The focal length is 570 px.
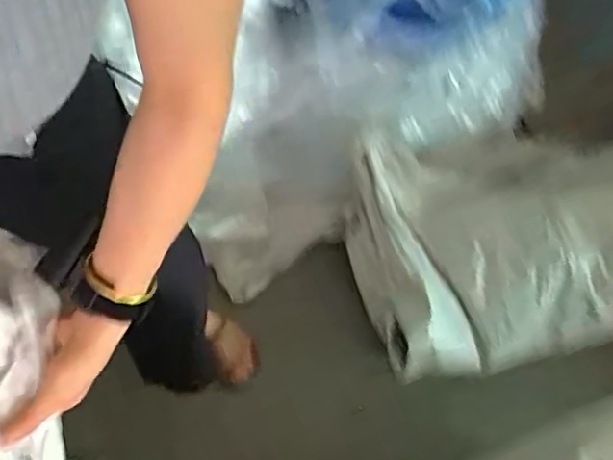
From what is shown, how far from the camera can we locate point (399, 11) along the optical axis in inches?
44.25

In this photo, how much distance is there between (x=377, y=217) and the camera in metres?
1.19

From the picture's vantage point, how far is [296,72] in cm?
112.8

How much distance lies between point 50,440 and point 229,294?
710mm

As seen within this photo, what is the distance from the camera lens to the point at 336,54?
1.12 meters

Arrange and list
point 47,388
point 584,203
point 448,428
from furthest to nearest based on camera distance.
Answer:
point 584,203 → point 448,428 → point 47,388

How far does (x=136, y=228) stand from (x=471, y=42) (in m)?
0.95

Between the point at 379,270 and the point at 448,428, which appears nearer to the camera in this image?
the point at 448,428

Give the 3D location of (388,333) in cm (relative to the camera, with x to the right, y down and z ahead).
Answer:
(15.6, 20.4, 115.8)

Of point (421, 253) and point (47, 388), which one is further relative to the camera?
point (421, 253)

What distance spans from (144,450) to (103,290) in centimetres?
81.2

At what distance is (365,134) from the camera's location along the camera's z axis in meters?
1.23

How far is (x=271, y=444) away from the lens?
43.65 inches

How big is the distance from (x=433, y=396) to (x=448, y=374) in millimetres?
64

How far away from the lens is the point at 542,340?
1143mm

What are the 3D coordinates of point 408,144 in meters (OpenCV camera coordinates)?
(0.211, -0.181, 1.251)

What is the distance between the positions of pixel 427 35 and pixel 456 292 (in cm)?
51.6

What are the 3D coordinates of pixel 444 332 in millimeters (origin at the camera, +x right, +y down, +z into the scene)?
(270, 205, 1189)

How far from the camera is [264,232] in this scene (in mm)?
1229

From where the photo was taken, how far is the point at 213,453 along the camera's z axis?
1.12 metres

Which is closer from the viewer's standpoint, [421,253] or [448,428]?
[448,428]

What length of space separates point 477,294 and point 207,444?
2.024 ft

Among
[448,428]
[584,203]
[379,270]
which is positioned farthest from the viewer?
[584,203]
